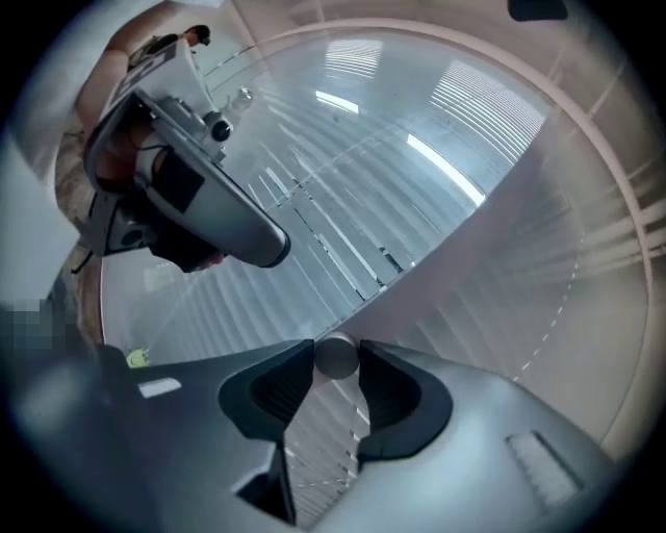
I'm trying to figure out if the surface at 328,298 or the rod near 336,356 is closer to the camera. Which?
The rod near 336,356
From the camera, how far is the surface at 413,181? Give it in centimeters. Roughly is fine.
About 17 centimeters
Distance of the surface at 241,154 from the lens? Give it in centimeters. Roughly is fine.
About 25 centimeters
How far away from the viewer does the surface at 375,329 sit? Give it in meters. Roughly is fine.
About 0.11 meters
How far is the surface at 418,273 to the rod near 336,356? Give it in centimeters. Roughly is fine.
About 9 centimeters
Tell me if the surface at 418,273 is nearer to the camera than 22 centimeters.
Yes
